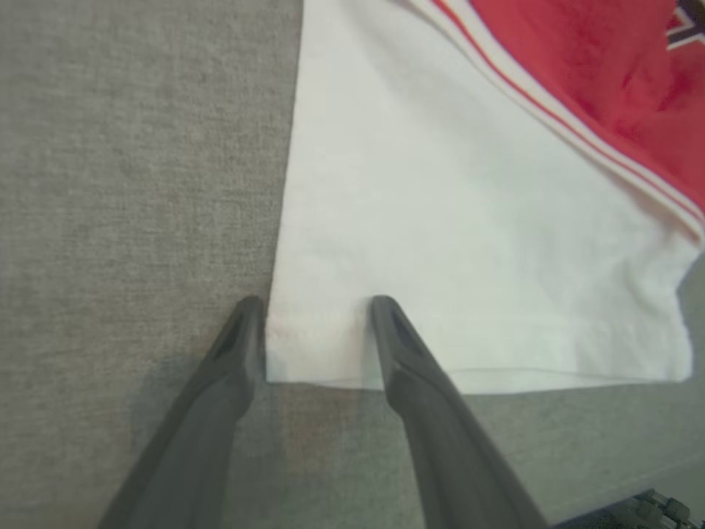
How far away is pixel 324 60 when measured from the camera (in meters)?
0.11

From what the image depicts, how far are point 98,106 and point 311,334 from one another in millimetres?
78

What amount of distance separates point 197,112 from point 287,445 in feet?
0.30

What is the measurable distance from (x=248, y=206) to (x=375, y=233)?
0.127 ft

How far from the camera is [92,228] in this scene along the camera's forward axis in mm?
80

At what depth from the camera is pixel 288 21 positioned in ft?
0.35

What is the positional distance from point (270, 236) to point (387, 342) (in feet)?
0.14

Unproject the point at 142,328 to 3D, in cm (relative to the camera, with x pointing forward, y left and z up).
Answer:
(8.1, 5.0, -1.5)

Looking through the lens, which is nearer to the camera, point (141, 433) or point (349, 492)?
point (141, 433)

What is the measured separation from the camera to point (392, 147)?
0.376ft

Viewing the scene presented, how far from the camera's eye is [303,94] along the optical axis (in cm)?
10.5

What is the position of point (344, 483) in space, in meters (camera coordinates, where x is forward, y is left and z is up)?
(0.098, 0.002, -0.061)

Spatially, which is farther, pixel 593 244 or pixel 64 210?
pixel 593 244

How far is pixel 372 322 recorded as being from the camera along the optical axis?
0.345 feet

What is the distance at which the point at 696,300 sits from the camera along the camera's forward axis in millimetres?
176

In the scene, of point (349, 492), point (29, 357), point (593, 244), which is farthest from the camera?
point (593, 244)

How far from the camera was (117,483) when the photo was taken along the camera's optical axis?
0.07 meters

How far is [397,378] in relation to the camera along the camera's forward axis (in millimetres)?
83

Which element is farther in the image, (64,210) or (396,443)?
(396,443)

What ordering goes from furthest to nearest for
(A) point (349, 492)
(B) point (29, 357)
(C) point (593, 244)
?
(C) point (593, 244) → (A) point (349, 492) → (B) point (29, 357)

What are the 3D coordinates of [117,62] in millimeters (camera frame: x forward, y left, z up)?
(86, 59, 51)

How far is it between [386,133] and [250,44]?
0.05 meters

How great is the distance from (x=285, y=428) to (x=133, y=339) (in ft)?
0.15
